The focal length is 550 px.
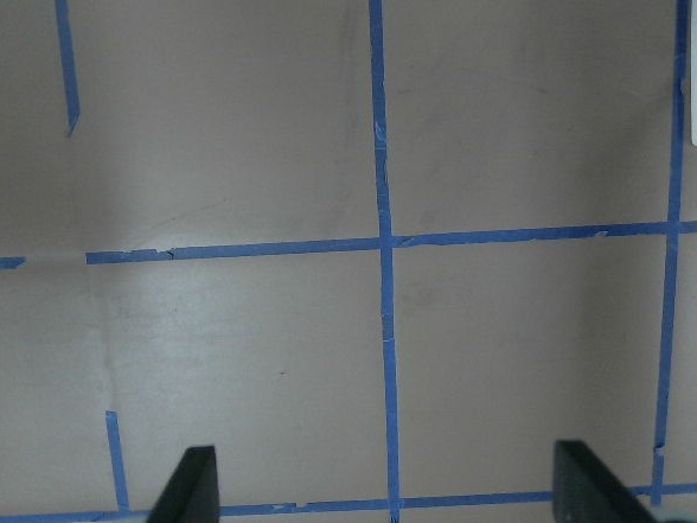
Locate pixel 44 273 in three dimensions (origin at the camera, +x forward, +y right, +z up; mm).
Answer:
(457, -255, -10)

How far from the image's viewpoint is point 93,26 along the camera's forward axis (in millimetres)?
420

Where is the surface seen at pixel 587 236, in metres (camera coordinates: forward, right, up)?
(0.456, 0.198, 0.021)

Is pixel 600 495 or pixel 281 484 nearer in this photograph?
pixel 600 495

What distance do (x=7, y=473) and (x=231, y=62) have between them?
415 mm

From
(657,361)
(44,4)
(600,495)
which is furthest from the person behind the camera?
(657,361)

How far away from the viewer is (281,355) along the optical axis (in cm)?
47.3

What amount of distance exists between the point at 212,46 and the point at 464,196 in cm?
23.2

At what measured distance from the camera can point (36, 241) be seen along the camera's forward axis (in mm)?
452

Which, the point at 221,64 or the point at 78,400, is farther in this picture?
the point at 78,400

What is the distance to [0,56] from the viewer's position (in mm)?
424

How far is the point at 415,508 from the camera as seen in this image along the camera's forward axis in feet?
1.648

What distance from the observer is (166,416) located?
19.02 inches

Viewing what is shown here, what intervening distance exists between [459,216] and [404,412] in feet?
0.583

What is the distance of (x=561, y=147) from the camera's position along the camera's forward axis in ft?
1.449

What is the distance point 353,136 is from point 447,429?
26.7 cm

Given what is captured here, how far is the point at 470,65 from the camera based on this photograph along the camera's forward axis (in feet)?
1.407

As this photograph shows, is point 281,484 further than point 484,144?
Yes

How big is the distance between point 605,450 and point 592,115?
29.2 centimetres

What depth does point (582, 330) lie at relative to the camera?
1.546 feet

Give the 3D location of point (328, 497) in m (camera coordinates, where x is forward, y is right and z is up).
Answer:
(0.499, -0.018, -0.214)

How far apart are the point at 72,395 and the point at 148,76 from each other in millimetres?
281

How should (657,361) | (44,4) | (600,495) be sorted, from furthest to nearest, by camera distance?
(657,361) → (44,4) → (600,495)
